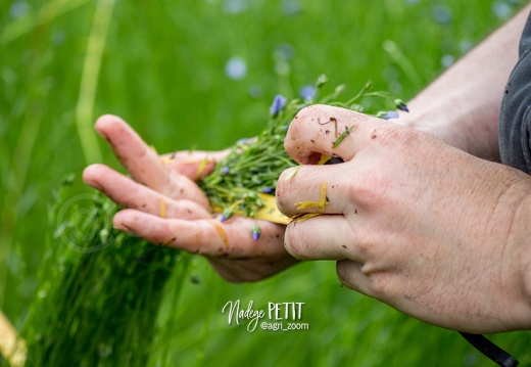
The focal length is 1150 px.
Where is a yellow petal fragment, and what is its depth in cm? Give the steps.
Position in the image: (316, 203)
Opposite edges: (297, 210), (326, 194)
Apparent size = sqrt((326 - 297)^2 + (210 - 194)^2) = 33 px
Real size ≈ 1.6 cm
Distance from the camera = focal length * real size / apparent size = 1150 * 1.6 / 33 = 55.8 cm
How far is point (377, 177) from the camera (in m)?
0.55
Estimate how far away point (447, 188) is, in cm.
54.7
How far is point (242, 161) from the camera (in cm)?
69.8
